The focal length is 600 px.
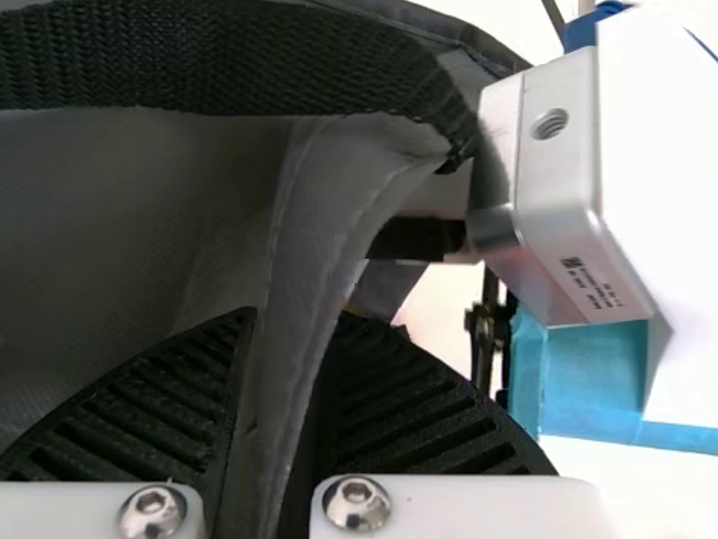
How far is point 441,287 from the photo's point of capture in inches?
16.47

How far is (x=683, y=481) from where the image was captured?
0.471m

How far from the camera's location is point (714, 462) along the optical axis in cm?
49.2

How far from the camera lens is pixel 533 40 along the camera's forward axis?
0.527 m

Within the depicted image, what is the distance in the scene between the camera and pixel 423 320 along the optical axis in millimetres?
405

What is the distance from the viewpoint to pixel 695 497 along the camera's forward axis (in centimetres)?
47.3

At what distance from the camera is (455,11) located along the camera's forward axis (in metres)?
0.495

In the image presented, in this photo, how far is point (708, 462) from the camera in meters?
0.488
